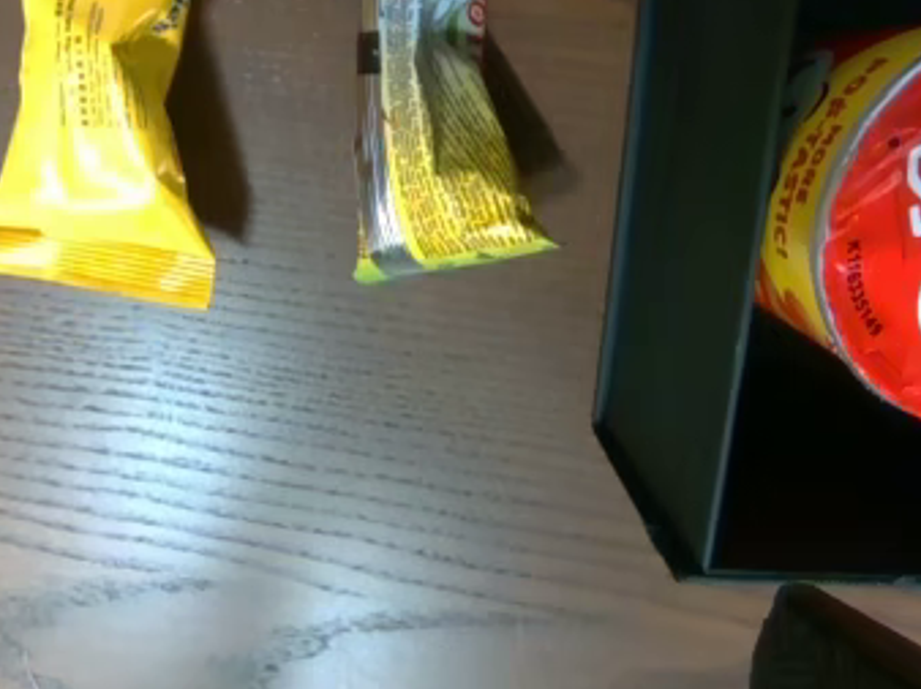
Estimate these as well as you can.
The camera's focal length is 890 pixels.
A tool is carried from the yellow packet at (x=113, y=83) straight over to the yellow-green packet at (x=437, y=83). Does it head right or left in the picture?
Right
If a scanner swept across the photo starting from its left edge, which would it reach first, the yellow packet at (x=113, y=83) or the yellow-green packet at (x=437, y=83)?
The yellow packet
